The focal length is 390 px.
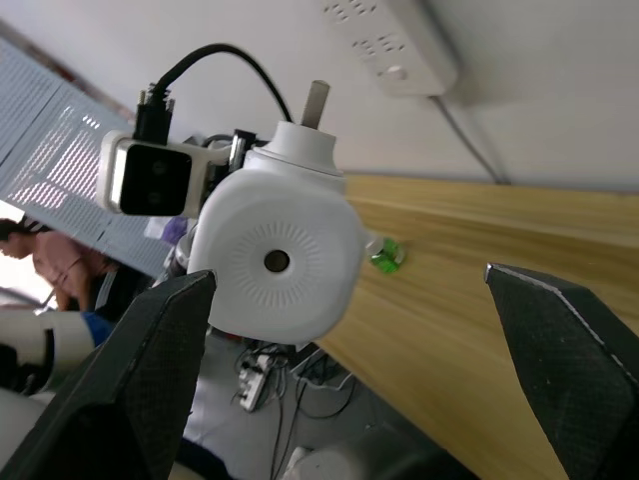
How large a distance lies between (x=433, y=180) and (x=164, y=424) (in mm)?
535

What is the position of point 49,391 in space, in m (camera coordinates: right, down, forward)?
(-0.217, 0.123, 0.311)

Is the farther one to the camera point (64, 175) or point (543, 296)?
point (64, 175)

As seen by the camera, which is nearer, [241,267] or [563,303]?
[563,303]

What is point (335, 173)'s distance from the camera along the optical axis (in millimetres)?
163

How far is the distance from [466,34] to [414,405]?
35.9 centimetres

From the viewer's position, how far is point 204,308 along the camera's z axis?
0.311ft

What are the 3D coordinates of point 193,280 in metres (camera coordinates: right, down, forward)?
(-0.029, 0.010, 0.089)

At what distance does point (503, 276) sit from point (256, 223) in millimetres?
78

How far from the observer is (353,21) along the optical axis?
13.09 inches

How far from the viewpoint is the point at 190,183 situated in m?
0.237

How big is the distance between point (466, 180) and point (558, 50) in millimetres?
256

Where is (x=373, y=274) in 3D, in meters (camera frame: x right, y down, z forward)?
(0.077, 0.052, 0.560)

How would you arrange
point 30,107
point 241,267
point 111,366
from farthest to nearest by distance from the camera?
point 30,107 > point 241,267 > point 111,366

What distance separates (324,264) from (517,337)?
0.069 meters

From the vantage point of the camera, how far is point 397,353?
46.3 cm

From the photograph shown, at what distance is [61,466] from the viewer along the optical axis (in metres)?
0.051

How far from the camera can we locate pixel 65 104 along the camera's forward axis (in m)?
1.097

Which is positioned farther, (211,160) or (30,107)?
(30,107)

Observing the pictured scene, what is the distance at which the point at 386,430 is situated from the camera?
0.535m

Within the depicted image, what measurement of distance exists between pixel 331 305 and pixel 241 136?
0.144m

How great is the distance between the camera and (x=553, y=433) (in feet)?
0.243

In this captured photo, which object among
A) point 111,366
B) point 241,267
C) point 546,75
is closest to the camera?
point 111,366
